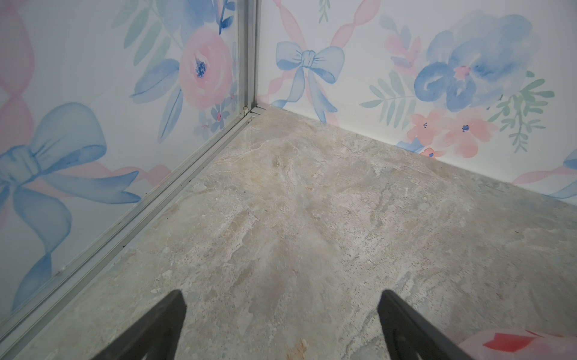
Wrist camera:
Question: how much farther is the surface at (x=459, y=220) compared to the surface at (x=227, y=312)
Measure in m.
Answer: 0.117 m

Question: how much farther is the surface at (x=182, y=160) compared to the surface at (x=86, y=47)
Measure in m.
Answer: 0.175 m

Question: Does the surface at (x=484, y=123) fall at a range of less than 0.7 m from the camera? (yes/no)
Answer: yes

